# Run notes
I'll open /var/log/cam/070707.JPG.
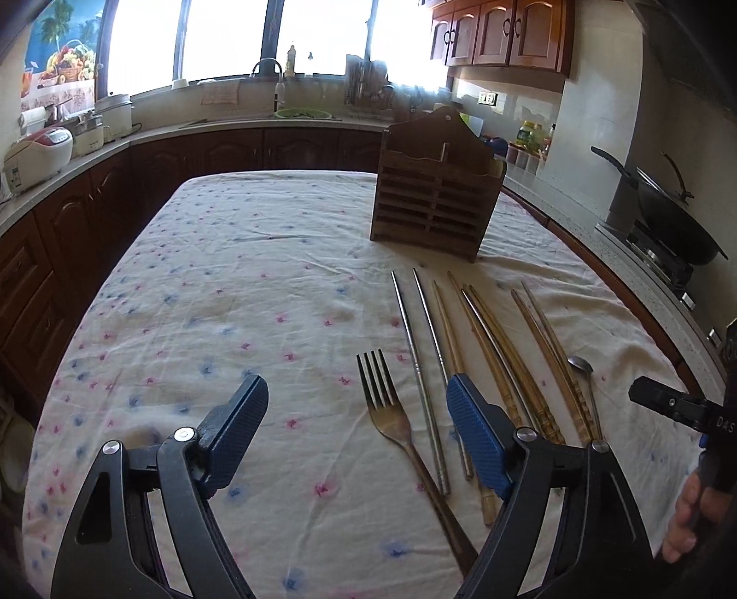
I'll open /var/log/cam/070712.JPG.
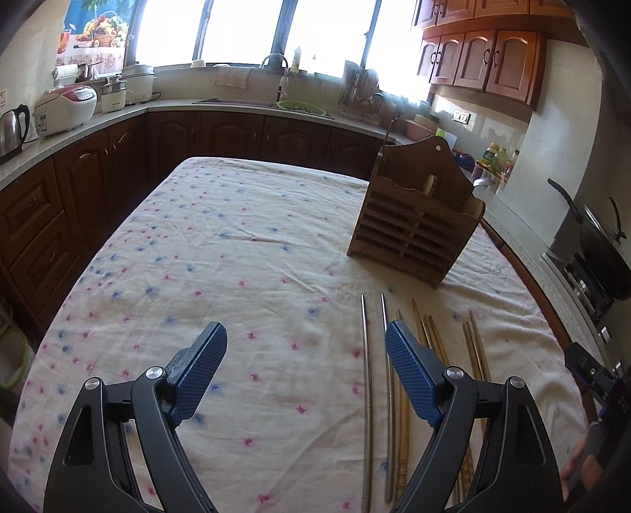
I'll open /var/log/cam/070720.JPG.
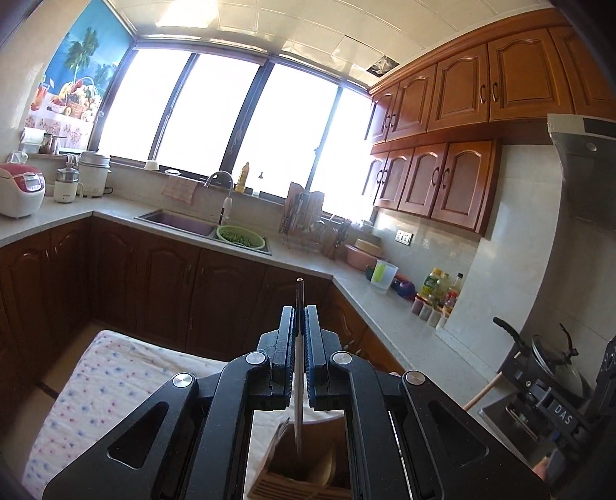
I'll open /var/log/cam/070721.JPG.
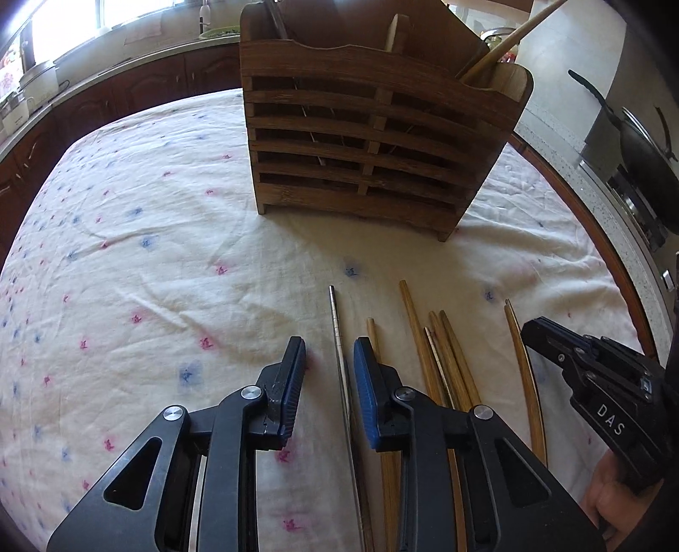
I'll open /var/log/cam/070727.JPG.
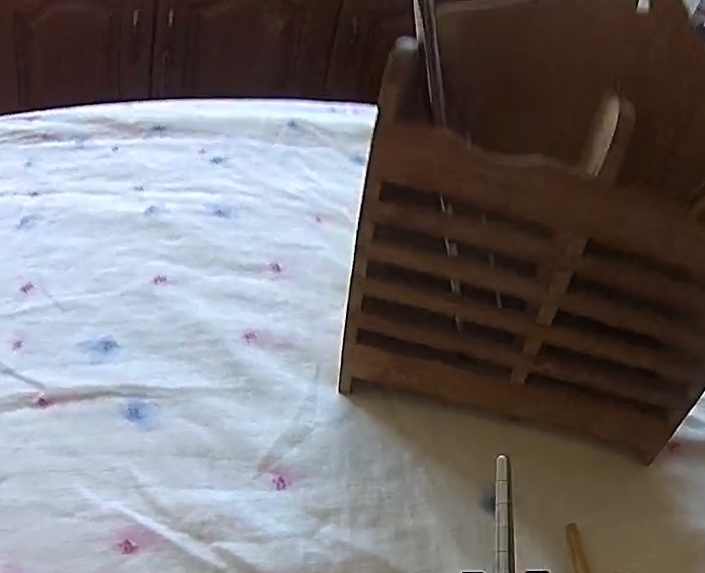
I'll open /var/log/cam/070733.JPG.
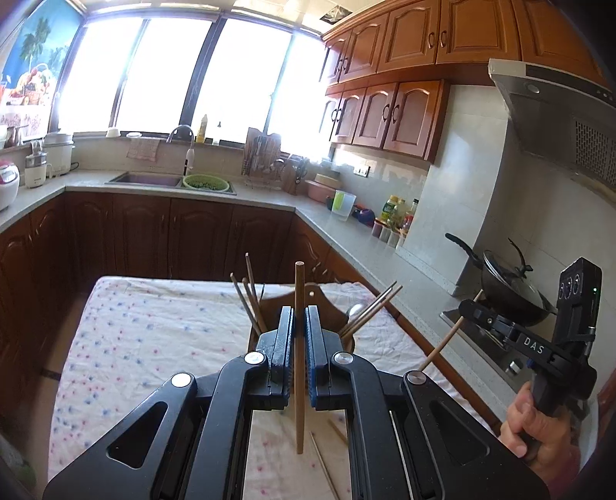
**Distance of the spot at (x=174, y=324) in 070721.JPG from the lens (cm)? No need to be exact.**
12 centimetres

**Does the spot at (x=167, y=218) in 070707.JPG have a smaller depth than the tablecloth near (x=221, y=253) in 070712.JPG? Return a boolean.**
false

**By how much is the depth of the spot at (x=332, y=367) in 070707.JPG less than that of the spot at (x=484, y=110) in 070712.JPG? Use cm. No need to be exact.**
80 centimetres

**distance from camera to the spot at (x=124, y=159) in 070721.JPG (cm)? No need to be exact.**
21 centimetres

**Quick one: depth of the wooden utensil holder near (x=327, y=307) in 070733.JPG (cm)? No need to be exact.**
35 centimetres

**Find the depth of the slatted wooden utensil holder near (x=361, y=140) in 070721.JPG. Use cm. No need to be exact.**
13 centimetres

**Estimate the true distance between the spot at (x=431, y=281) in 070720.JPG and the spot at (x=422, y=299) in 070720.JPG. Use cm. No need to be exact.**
20 centimetres

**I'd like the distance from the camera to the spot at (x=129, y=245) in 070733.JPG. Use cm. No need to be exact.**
112 centimetres

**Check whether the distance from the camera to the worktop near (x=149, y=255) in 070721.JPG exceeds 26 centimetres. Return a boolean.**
false

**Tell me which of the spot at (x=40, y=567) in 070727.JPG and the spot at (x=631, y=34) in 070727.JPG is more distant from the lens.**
the spot at (x=631, y=34) in 070727.JPG

